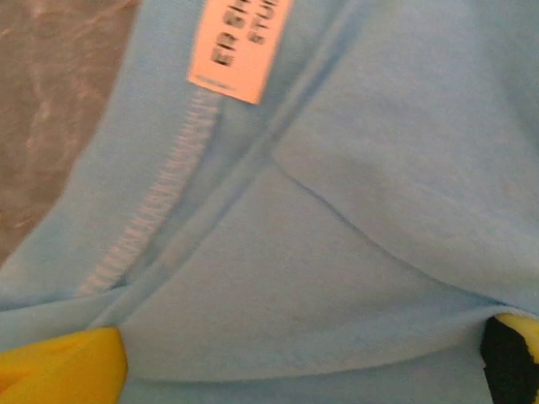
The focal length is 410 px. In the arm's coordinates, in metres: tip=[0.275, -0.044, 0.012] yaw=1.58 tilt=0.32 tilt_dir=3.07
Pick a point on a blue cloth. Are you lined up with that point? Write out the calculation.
Blue cloth: pixel (302, 257)
Spot straight below the gripper: (300, 333)
Error right in the picture ≈ 0.000 m
Error up in the picture ≈ 0.018 m
Picture right, in the arm's axes = (cos(yaw), sin(yaw)) = (cos(1.58), sin(1.58)) = (-0.009, 1.000)
Picture up, in the arm's axes = (-sin(yaw), cos(yaw)) = (-1.000, -0.009)
Move = error right * picture right + error up * picture up = 0.000 * (-0.009, 1.000) + 0.018 * (-1.000, -0.009) = (-0.018, 0.000) m
New position = tip + move = (0.275, -0.044) + (-0.018, 0.000) = (0.257, -0.044) m
Length of the move = sqrt((-0.018)^2 + 0.000^2) = 0.018 m
Lined up (within 0.02 m)? 0.018 < 0.02, so yes
